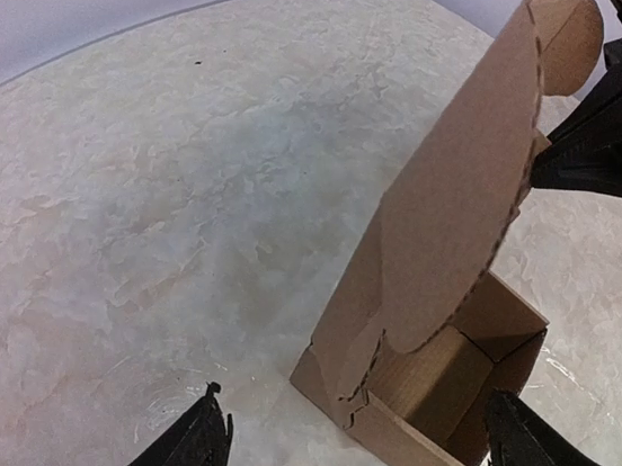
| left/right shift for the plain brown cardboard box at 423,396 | right 2 inches |
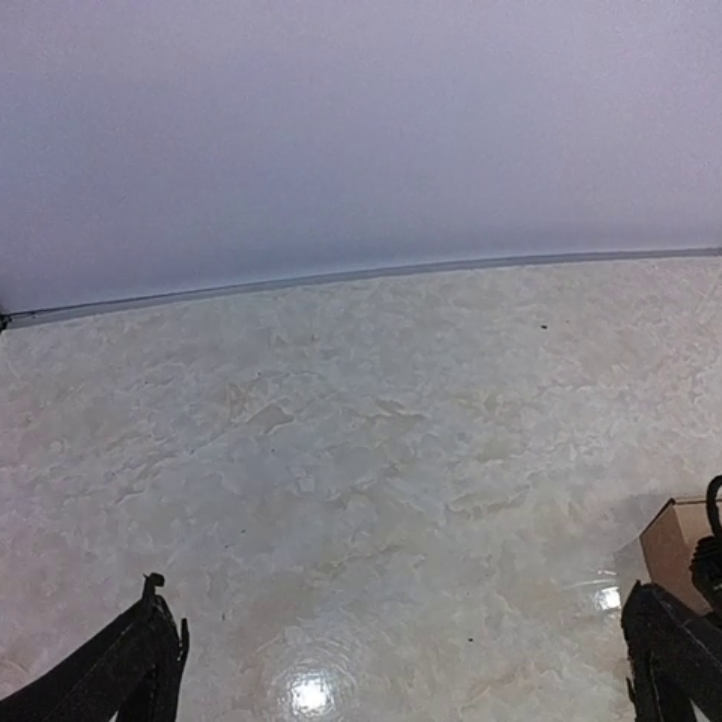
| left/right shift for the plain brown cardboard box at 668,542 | right 9 inches |
